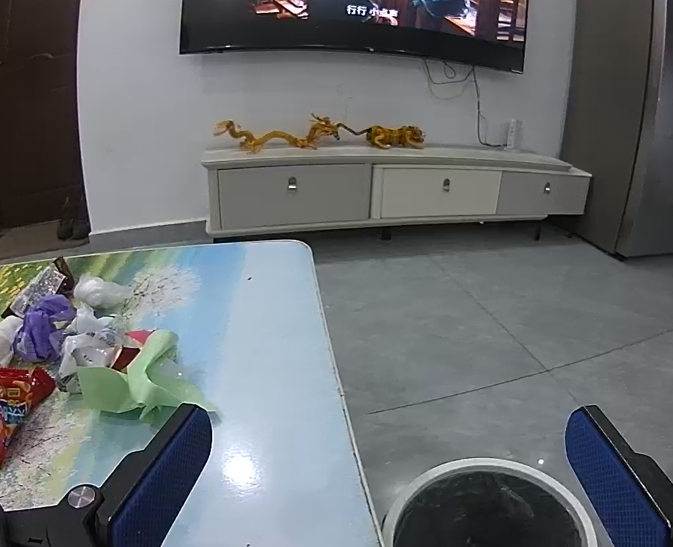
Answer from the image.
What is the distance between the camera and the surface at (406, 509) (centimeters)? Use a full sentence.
Seen from the camera, the surface at (406, 509) lies at a depth of 41cm.
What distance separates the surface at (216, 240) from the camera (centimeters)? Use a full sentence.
The range from the camera to the surface at (216, 240) is 158cm.
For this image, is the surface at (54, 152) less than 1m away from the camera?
No
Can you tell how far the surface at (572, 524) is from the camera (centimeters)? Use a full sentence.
The camera is separated from the surface at (572, 524) by 36cm.
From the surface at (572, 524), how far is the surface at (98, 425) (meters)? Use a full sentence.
The 3D distance between the surface at (572, 524) and the surface at (98, 425) comes to 0.50m.
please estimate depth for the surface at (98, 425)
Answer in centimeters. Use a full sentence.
The range from the camera to the surface at (98, 425) is 26cm.
